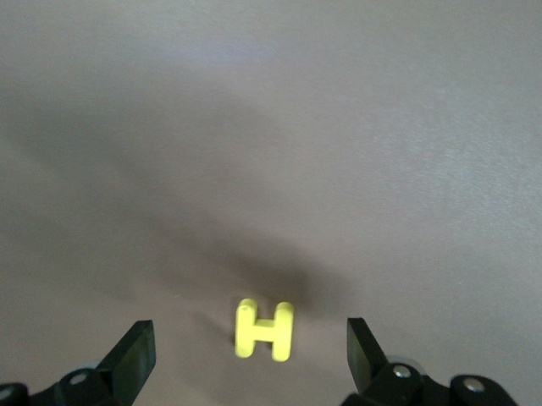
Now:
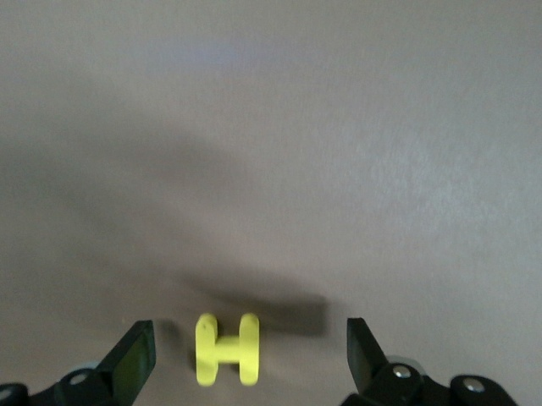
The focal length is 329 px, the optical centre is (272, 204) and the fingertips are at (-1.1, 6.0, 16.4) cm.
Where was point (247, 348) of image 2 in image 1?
[281, 331]
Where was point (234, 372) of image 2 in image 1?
[269, 349]
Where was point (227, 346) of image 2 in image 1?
[263, 327]
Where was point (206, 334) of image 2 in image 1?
[246, 315]
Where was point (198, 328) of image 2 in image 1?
[239, 309]
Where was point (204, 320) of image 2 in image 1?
[245, 303]
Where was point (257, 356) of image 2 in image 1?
[290, 338]
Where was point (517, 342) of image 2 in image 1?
out of view
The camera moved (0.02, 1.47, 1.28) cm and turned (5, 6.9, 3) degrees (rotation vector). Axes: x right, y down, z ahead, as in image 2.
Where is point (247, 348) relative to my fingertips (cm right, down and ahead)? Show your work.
Same point in image 1: (281, 331)
Lens distortion: small
With the camera's turn undone = (281, 331) rotated by (-5, -6.9, -3) degrees = (249, 366)
Shift in y = 366 − 348 = 18 px
Pixels from centre = 366 − 204 = 162 px
Depth = (focal length × move down − pixels from centre × move ahead) ÷ shift = (329 × 1.47 − 162 × 1.28) ÷ 18 = (483.63 − 207.36) ÷ 18 = 276.27 ÷ 18 = 15.3 cm
Right of the camera = (x − centre x) × depth ÷ focal length = (247 − 272) × 15.3 ÷ 329 = -1.2 cm
Down from the camera = (y − centre y) × depth ÷ focal length = (348 − 204) × 15.3 ÷ 329 = 6.7 cm
Offset = (right, down, depth) − fingertips = (-1.2, 6.7, 15.3) − (-1.1, 6.0, 16.4) = (-0.1, 0.7, -1.1) cm
Between the fingers? yes
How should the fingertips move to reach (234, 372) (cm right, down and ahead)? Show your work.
Same point in image 1: (269, 349)
Lens distortion: small
With the camera's turn undone = (269, 349) rotated by (-5, -6.9, -3) degrees = (237, 387)
Shift in y = 387 − 372 = 15 px
Pixels from centre = 387 − 204 = 183 px
Depth = (focal length × move down − pixels from centre × move ahead) ÷ shift = (329 × 1.47 − 183 × 1.28) ÷ 15 = (483.63 − 234.24) ÷ 15 = 249.39 ÷ 15 = 16.6 cm
Right of the camera = (x − centre x) × depth ÷ focal length = (234 − 272) × 16.6 ÷ 329 = -1.9 cm
Down from the camera = (y − centre y) × depth ÷ focal length = (372 − 204) × 16.6 ÷ 329 = 8.5 cm
Offset = (right, down, depth) − fingertips = (-1.9, 8.5, 16.6) − (-1.1, 6.0, 16.4) = (-0.8, 2.5, 0.2) cm
Between the fingers? no
